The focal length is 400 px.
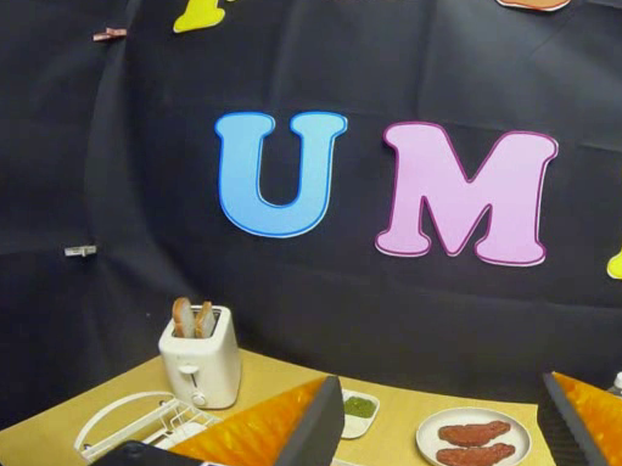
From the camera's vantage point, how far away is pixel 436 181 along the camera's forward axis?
74.8cm

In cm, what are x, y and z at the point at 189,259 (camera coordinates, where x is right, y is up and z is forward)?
(-32.9, -8.0, 103.0)

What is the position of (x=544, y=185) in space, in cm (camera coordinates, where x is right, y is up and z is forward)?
(44.6, 10.8, 67.0)

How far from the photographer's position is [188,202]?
3.282ft

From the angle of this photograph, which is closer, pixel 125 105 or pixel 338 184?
pixel 338 184

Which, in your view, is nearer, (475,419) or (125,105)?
(475,419)

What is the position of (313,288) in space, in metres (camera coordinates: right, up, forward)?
(0.002, -0.142, 0.888)

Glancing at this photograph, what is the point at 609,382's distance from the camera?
0.659m

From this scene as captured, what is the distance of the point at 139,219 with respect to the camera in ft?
3.584

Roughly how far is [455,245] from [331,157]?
0.332 m

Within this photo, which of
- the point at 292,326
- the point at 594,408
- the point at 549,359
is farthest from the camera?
the point at 292,326

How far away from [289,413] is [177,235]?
0.983 metres

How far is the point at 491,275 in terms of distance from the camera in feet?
2.399

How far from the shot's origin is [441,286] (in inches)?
30.46

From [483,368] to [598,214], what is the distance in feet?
1.485

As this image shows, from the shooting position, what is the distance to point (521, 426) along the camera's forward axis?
540 millimetres

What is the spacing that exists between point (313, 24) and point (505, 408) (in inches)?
40.56

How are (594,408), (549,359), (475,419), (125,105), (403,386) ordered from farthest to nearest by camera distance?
1. (125,105)
2. (403,386)
3. (549,359)
4. (475,419)
5. (594,408)

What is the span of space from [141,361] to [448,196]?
1036mm

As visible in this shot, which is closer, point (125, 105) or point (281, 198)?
point (281, 198)

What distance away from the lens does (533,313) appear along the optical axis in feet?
2.320

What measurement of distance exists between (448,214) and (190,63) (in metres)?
0.805

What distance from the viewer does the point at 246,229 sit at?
0.934m
